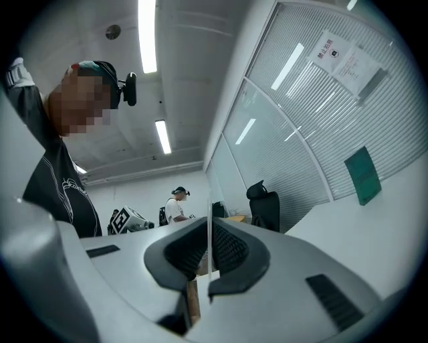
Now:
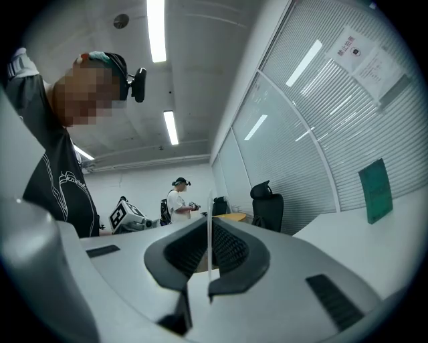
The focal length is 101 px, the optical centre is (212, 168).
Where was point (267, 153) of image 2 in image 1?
[258, 154]
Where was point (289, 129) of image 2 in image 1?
[277, 130]
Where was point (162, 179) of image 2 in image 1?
[157, 189]
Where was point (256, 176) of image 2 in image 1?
[250, 178]
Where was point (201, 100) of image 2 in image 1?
[191, 109]
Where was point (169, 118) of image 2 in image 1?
[161, 128]
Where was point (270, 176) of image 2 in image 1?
[263, 176]
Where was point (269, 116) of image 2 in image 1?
[258, 119]
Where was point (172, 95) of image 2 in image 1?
[162, 105]
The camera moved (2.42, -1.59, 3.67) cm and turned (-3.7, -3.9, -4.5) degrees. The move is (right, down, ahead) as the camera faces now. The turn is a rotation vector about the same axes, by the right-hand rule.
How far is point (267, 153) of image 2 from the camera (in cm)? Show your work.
Same point in image 1: (258, 154)
Lens distortion: small
Corrected for the turn = (258, 154) rotated by (3.7, 3.9, 4.5) degrees = (268, 151)
Parallax in y = 151 - 153 = -2 px, too small to triangulate
Depth by eye ~ 116.0 cm
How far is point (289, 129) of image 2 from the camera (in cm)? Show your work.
Same point in image 1: (277, 130)
Lens distortion: too large to triangulate
Depth by eye ~ 80.4 cm
